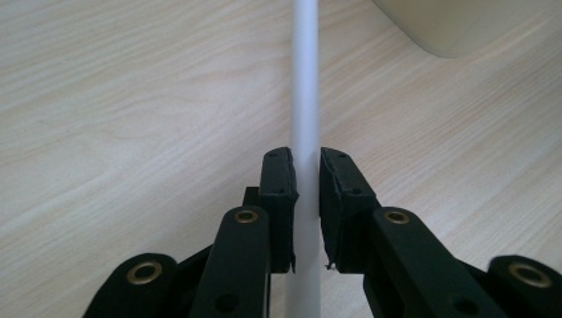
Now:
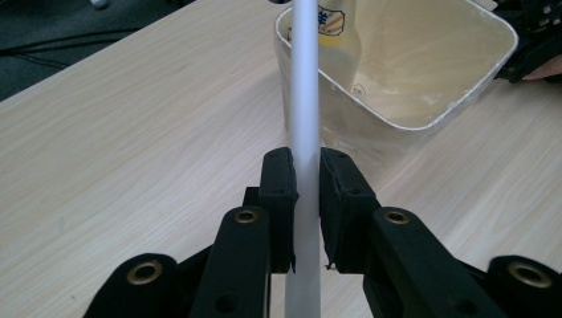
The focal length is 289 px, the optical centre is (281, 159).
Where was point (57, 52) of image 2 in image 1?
out of view
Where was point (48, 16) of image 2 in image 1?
out of view
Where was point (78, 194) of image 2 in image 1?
out of view
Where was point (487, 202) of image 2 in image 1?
out of view
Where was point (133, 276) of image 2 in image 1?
on the gripper
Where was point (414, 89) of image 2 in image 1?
out of view
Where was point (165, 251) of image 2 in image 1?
[89, 89]
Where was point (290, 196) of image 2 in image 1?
on the gripper
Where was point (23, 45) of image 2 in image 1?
out of view
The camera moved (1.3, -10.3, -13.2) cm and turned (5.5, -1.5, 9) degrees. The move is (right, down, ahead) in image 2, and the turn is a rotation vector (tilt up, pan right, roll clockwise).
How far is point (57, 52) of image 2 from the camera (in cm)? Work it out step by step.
Match in image 1: out of view, so can't triangulate
Depth ≈ 128.3 cm
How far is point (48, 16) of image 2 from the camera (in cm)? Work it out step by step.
Match in image 1: out of view, so can't triangulate
Depth ≈ 138.5 cm
